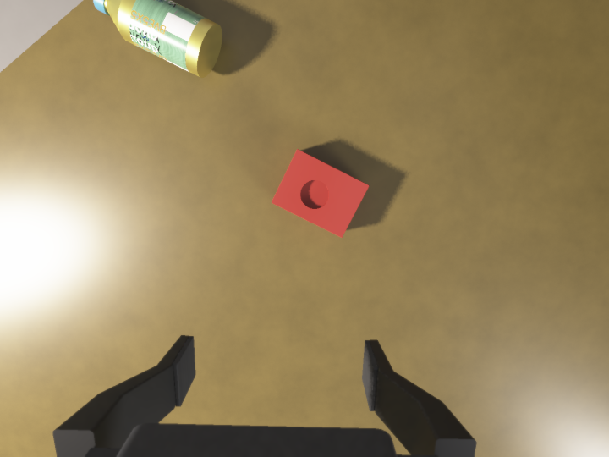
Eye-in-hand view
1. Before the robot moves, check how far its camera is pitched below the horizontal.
81°.
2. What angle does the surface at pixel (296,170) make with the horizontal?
0°.
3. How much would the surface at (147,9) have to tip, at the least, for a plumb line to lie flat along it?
80°.
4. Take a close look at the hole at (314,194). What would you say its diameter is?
3.8 cm.
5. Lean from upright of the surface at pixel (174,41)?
68°.
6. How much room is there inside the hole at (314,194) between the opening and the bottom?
1.0 cm.
